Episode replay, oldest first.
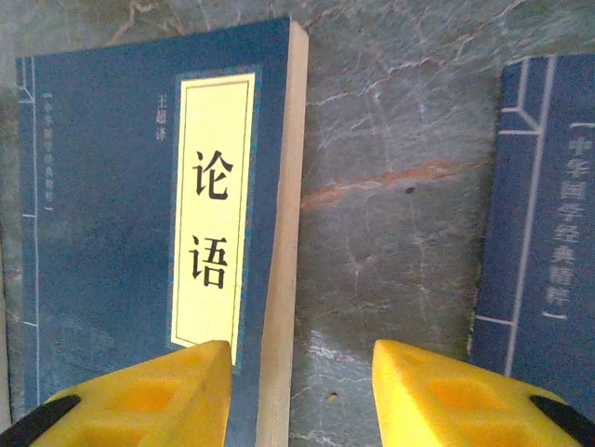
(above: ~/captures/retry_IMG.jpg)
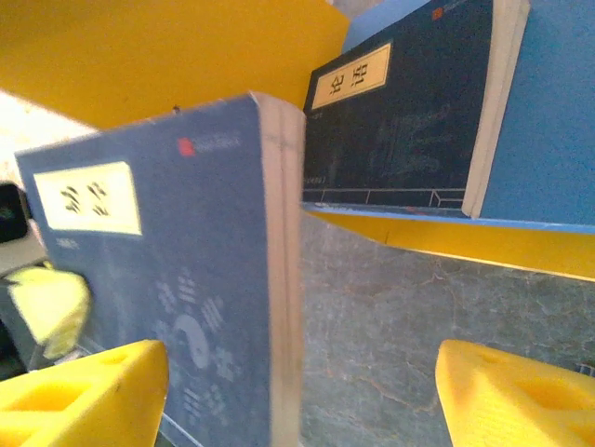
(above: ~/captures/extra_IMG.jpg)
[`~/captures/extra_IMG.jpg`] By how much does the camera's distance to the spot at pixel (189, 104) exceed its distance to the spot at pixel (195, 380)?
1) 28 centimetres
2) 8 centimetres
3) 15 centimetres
3
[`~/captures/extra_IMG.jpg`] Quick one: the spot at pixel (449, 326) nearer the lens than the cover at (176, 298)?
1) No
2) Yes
1
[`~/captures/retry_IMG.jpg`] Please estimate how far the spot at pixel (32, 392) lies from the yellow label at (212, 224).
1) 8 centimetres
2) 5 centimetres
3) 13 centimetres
3
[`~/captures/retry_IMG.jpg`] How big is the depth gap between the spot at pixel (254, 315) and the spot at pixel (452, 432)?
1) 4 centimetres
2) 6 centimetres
2
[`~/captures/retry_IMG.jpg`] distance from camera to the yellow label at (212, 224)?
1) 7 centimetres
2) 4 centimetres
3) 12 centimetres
3
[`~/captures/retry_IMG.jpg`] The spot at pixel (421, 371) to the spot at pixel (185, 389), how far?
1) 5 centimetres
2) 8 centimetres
1
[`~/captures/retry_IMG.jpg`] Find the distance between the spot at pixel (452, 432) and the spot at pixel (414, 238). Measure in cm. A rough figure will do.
6 centimetres
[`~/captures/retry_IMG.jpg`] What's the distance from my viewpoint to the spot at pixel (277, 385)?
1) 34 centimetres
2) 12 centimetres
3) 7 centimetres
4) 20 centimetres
2
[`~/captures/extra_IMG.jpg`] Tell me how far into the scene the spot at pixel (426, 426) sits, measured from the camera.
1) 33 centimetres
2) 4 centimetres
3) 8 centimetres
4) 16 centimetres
1
